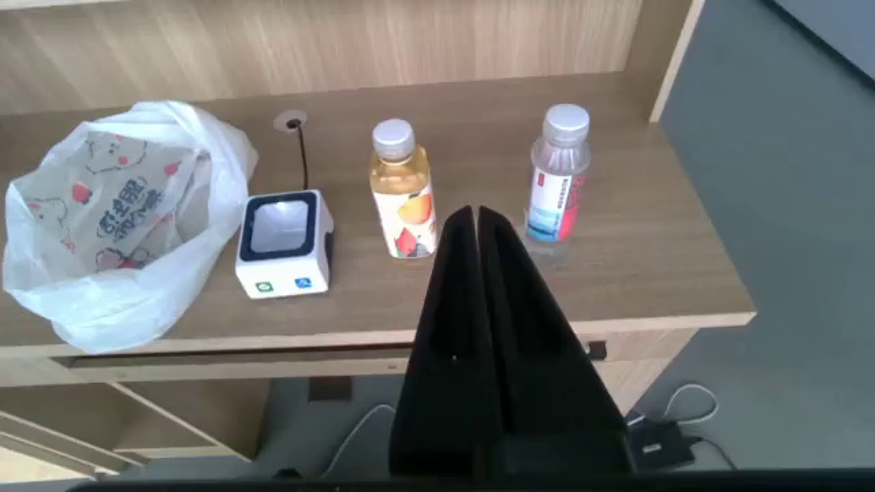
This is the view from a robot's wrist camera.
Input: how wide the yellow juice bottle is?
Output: 2.3in
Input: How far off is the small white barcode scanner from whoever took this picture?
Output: 19.8in
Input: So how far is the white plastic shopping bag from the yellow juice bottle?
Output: 16.6in
